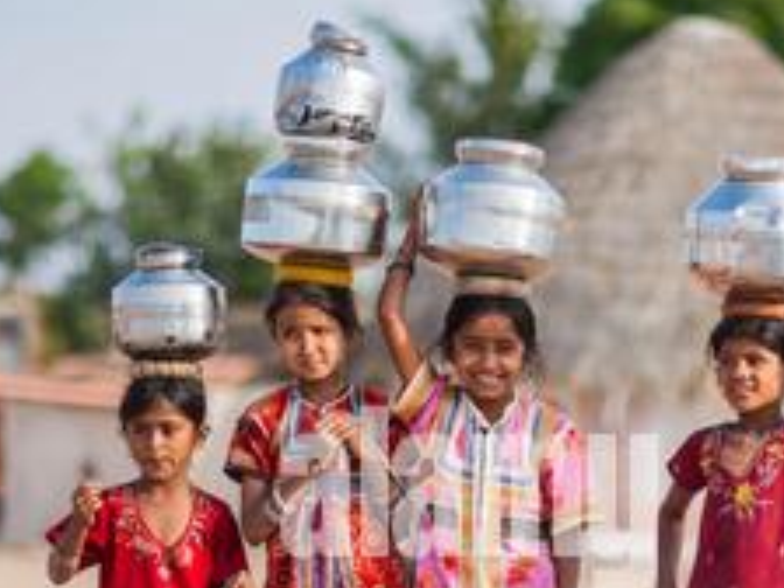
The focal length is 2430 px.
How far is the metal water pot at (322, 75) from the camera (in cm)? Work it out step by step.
Edge pixels: (327, 20), (327, 140)
True span ~ 24.4 cm
Span in pixels = 140 - 20 = 120 px
Depth = focal length * true span / span in pixels = 2430 * 24.4 / 120 = 494.1 cm
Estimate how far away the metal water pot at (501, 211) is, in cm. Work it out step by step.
Edge pixels: (492, 138), (492, 282)
True span ~ 28.1 cm
Span in pixels = 282 - 138 = 144 px
Depth = focal length * true span / span in pixels = 2430 * 28.1 / 144 = 474.2 cm
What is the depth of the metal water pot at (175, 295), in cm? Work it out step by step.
Edge pixels: (169, 242), (169, 362)
True span ~ 24.7 cm
Span in pixels = 362 - 242 = 120 px
Depth = focal length * true span / span in pixels = 2430 * 24.7 / 120 = 500.2 cm
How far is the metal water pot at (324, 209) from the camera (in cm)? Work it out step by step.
Edge pixels: (242, 204), (391, 204)
True span ~ 30.0 cm
Span in pixels = 391 - 242 = 149 px
Depth = focal length * true span / span in pixels = 2430 * 30.0 / 149 = 489.3 cm
